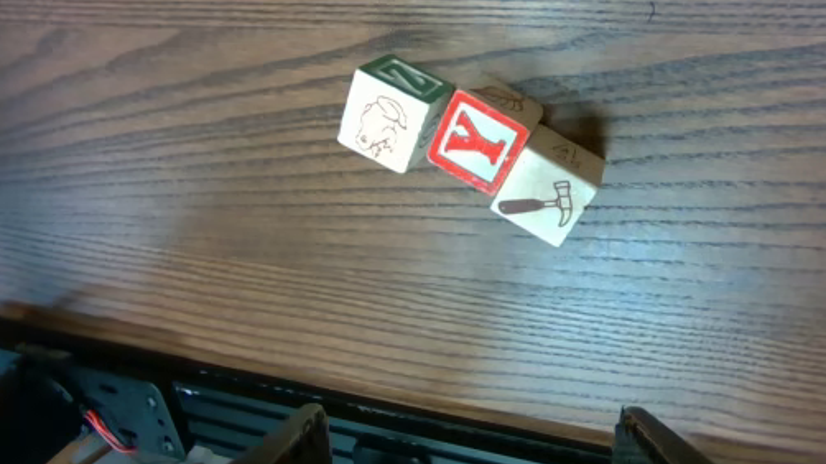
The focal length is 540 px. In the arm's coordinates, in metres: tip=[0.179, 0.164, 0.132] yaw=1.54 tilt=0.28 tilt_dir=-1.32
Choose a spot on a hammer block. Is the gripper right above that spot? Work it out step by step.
Hammer block: pixel (552, 183)
Where the gripper would land: (554, 190)
Error right in the image ≈ -0.001 m
Error up in the image ≈ 0.003 m
Image right, in the arm's axes = (cos(yaw), sin(yaw)) = (cos(1.54), sin(1.54)) = (0.031, 1.000)
Image up, in the arm's axes = (-sin(yaw), cos(yaw)) = (-1.000, 0.031)
Move = error right × image right + error up × image up = -0.001 × (0.031, 1.000) + 0.003 × (-1.000, 0.031) = (-0.003, -0.001) m
New position = tip + move = (0.179, 0.164) + (-0.003, -0.001) = (0.176, 0.163) m
Distance to move = √((-0.003)² + (-0.001)²) = 0.003 m
Lined up (within 0.02 m)? 0.003 < 0.02, so yes
